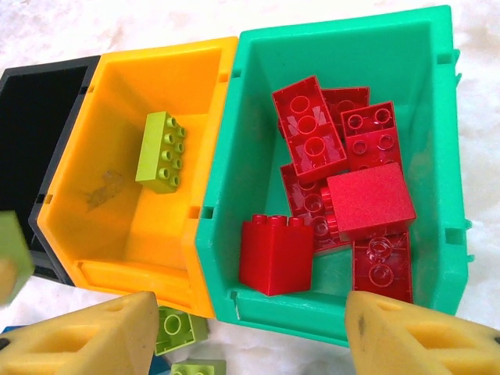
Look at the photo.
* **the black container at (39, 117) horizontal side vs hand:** Left.
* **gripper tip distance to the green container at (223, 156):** 10 cm.
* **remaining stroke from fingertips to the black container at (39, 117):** 25 cm.
